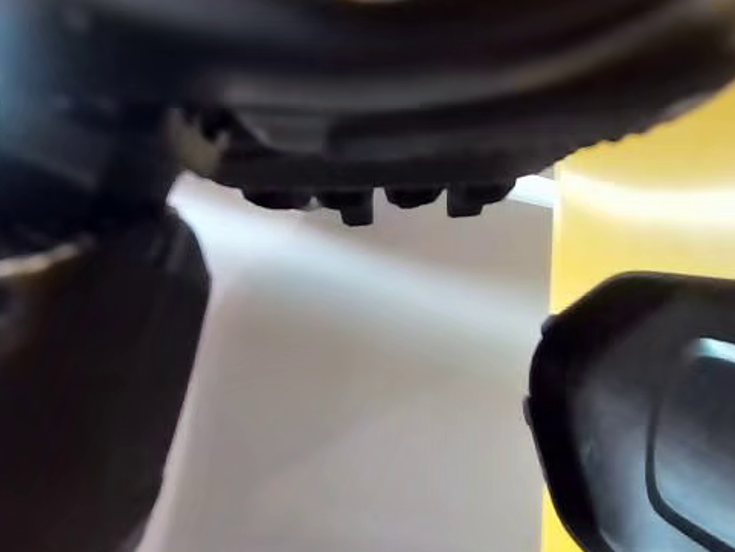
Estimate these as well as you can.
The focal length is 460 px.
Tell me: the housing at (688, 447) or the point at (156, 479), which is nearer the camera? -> point at (156, 479)
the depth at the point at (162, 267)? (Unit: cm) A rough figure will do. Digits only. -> 6
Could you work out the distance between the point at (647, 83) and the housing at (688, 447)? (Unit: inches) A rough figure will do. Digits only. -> 5
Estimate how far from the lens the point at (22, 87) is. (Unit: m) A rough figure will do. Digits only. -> 0.05
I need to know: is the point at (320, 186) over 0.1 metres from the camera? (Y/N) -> N
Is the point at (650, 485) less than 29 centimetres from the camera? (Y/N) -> Y
